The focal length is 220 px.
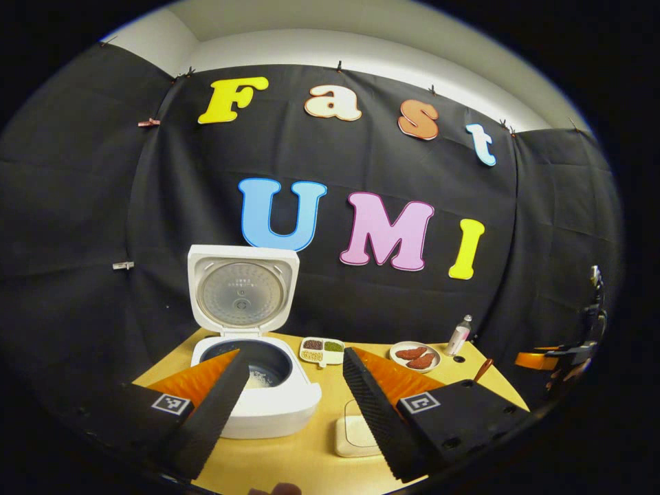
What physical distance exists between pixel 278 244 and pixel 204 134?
632mm

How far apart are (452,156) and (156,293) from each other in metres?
1.473

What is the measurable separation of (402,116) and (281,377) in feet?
3.718

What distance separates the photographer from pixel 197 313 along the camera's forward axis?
41.8 centimetres

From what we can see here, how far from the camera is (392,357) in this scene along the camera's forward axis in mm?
662

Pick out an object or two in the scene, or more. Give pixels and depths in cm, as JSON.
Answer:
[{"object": "open rice cooker", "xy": [256, 385], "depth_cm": 42.6}]

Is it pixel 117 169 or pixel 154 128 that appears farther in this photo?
pixel 154 128

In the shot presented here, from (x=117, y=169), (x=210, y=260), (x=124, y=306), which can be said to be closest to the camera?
(x=210, y=260)

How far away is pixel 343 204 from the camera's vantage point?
0.801m

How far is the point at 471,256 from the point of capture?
845 mm

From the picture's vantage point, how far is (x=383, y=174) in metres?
0.796

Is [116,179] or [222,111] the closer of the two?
[116,179]

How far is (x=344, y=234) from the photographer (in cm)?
81.4

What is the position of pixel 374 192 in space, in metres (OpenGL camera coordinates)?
(0.174, 0.237, -0.803)

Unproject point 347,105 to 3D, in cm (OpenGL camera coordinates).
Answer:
(10.5, 67.1, -74.2)

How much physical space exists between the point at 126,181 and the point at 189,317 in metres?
0.741

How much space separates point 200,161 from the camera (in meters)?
0.718

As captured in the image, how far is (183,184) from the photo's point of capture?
0.707 metres
